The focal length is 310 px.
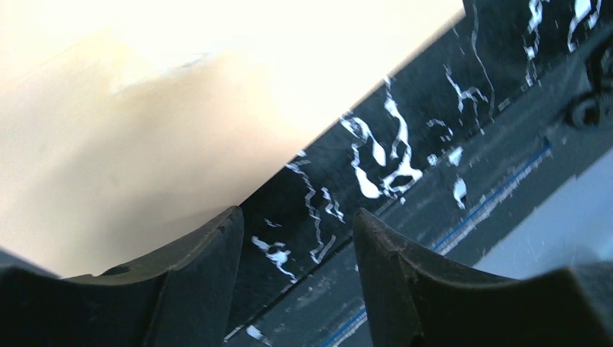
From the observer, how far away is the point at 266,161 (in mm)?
146

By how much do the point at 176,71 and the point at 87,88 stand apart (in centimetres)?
3.0

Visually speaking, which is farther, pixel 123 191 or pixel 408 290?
pixel 123 191

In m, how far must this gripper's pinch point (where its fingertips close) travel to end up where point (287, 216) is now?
0.02

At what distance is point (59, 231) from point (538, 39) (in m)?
0.27

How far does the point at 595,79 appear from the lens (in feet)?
0.75

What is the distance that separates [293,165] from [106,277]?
0.321 feet

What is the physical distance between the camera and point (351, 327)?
0.23m

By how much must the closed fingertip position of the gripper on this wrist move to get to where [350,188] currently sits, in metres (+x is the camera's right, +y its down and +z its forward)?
(0.030, -0.011, 0.025)

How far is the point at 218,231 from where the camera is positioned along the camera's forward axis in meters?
0.11

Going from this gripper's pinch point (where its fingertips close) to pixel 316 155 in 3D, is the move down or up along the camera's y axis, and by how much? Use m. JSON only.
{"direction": "up", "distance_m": 0.028}

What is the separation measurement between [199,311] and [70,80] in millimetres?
88

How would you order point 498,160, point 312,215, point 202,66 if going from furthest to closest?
point 498,160, point 312,215, point 202,66

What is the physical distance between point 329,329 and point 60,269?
165mm

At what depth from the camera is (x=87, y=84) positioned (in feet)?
0.35

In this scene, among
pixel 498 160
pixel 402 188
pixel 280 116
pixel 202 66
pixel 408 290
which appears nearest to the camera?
pixel 408 290

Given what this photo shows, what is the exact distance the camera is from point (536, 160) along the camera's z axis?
0.792ft

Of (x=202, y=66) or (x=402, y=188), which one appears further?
(x=402, y=188)

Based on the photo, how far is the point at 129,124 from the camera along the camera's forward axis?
11.7 centimetres

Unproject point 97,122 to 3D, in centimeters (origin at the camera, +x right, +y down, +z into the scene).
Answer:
(-7.4, -2.0, 11.2)

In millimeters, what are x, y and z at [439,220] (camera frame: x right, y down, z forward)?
(98, 31, 221)

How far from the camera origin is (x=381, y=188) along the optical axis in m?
0.18

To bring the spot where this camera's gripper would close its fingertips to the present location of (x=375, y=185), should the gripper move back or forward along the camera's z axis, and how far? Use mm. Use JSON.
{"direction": "forward", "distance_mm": 32}

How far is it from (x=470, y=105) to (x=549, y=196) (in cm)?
15.7

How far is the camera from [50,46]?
0.10 meters

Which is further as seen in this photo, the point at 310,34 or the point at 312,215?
the point at 312,215

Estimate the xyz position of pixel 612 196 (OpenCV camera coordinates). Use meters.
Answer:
(0.334, 0.022, 0.331)
